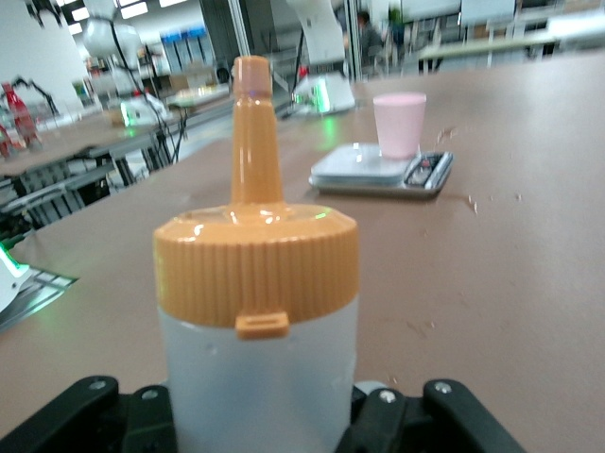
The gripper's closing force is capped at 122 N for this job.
how far the spot seen at (258, 322) from the cup seen at (400, 125) 19.9 inches
Out of the spot seen at (258, 322) and the cup seen at (400, 125), which is closer in? the spot seen at (258, 322)
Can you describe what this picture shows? A gripper holds a translucent squeeze bottle with an orange nozzle cap over a brown table, with a pink cup on a scale behind it and robot arms in the background.
Note to self: check how much farther the scale seen at (382, 170) is from the camera than the spot at (541, 305). 9.1 inches
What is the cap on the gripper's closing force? The closing force is capped at 122 N.
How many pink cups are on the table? Just one.
Tell me: the spot at (509, 337) or the spot at (307, 121), which is nearer the camera? the spot at (509, 337)
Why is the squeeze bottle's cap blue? It isn't blue; the cap is orange.
